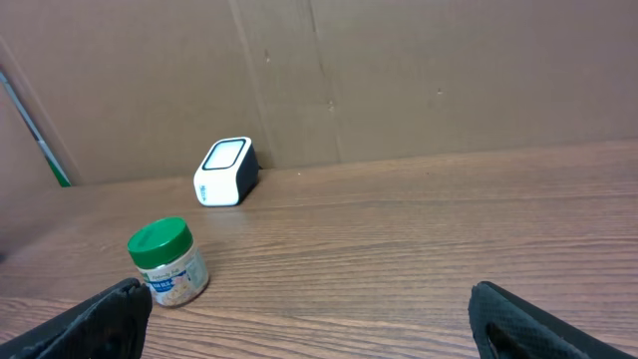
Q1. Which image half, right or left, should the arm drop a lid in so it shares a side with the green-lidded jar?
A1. Left.

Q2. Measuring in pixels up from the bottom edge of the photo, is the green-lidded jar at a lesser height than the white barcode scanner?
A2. Yes.

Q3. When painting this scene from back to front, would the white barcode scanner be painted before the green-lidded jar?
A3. Yes.

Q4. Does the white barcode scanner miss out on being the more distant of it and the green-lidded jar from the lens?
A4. No.

